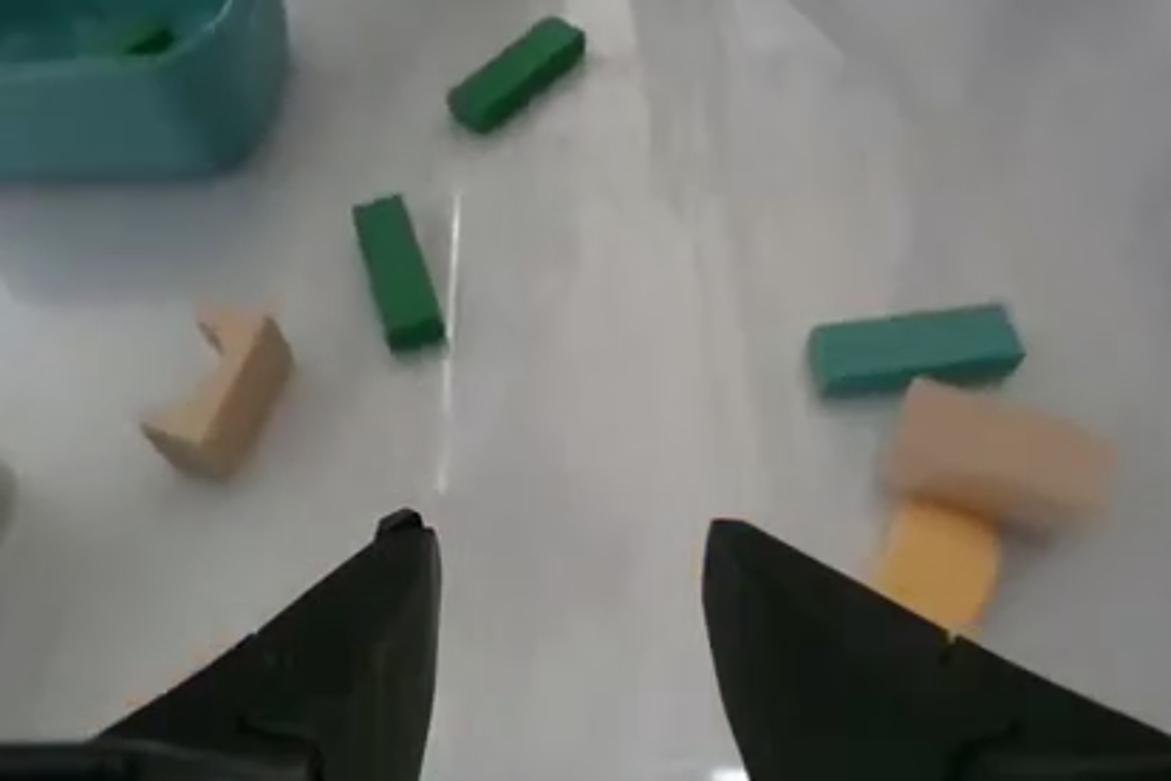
Operator: Camera-to-teal bin range?
Robot: 52.3 centimetres
Operator: From this vantage point, how far off is the tan block at (982, 456)?
Robot: 29.6 centimetres
Operator: Edge to edge, how wide is the tan block at (982, 456)?
Robot: 3.7 centimetres
Operator: Need depth of the green bar at (405, 298) from the camera.
Robot: 38.1 centimetres
Operator: How far off is the tan block at (982, 456) from the green bar at (405, 298)?
Robot: 22.1 centimetres
